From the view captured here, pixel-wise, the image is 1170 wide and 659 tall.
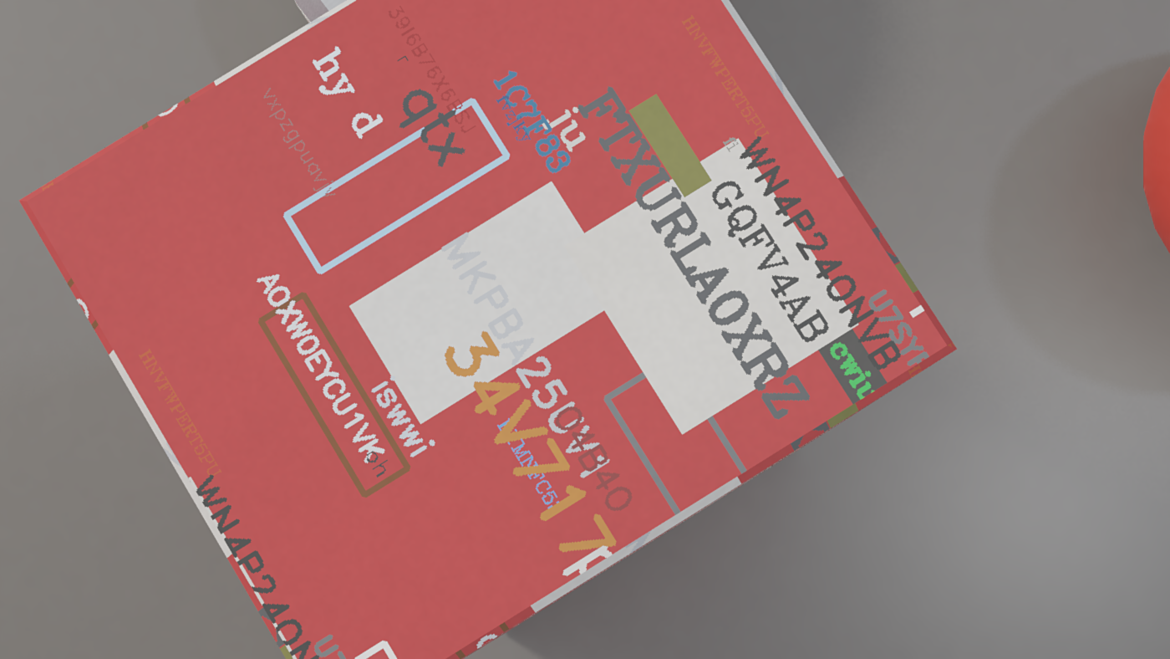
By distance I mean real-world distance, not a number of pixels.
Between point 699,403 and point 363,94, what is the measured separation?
46 millimetres

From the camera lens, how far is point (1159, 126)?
32.2cm

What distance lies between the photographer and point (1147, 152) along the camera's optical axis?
12.94 inches

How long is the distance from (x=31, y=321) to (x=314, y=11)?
9.2cm

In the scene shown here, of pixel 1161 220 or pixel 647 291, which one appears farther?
pixel 1161 220

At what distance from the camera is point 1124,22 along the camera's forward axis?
1.190 ft

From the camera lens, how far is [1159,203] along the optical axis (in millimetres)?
325

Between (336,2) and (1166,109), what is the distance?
6.22 inches

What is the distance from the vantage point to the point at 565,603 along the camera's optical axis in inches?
13.89

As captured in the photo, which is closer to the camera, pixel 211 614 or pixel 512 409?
pixel 512 409

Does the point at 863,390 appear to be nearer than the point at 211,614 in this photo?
Yes

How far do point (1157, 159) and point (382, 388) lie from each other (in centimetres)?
20.2

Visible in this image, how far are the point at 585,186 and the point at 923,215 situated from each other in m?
0.201

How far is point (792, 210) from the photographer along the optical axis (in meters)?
0.170

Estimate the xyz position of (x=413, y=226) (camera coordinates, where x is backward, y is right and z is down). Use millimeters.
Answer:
(-172, -17, -10)

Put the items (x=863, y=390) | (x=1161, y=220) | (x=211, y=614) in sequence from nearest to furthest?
(x=863, y=390) < (x=1161, y=220) < (x=211, y=614)

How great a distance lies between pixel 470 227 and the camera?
0.171 m

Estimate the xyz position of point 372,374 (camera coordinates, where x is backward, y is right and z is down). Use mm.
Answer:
(-170, -21, 4)

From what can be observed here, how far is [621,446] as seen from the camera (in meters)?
0.168

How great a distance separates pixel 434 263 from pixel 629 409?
0.079 ft

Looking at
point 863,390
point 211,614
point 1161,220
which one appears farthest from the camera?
point 211,614

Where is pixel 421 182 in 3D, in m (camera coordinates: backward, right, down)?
(-0.172, -0.016, -0.015)

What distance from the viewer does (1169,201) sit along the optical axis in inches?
12.61
